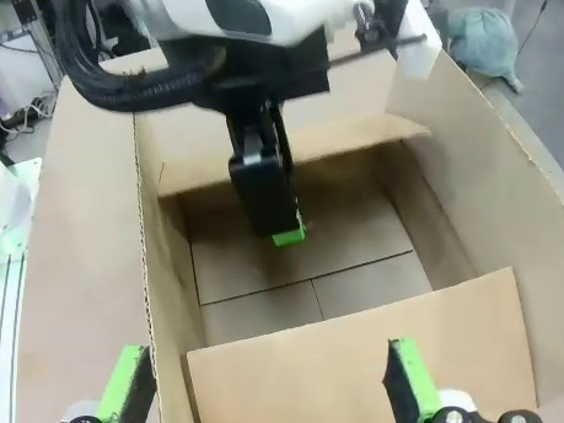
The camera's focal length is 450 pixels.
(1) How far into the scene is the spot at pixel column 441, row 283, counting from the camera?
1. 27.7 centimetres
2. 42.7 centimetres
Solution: 2. 42.7 centimetres
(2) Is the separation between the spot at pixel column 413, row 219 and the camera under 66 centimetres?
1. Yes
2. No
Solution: 1. Yes
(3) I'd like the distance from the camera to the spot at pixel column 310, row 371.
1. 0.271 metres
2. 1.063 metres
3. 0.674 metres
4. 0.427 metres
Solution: 1. 0.271 metres
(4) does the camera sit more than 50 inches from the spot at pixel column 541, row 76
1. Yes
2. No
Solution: 1. Yes
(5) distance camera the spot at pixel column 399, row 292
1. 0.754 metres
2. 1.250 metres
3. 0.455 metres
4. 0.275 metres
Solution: 3. 0.455 metres
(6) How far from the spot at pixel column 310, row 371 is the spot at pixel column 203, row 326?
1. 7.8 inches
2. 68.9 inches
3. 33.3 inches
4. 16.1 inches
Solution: 1. 7.8 inches
